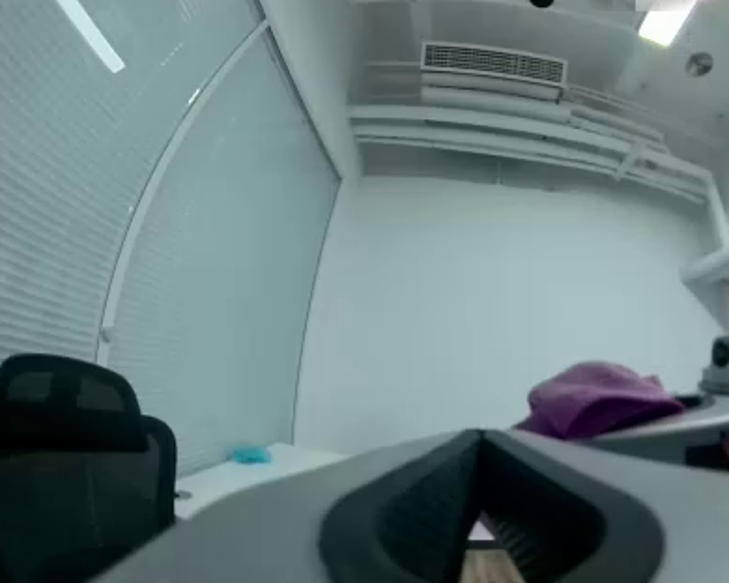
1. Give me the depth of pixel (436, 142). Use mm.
~1907 millimeters
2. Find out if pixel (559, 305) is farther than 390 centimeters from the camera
no
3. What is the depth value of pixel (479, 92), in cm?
~152.4 centimeters
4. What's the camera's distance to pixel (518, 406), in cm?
~142.5 centimeters
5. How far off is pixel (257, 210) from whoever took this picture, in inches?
~49.4 inches
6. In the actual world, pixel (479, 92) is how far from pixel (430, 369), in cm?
~182.8 centimeters
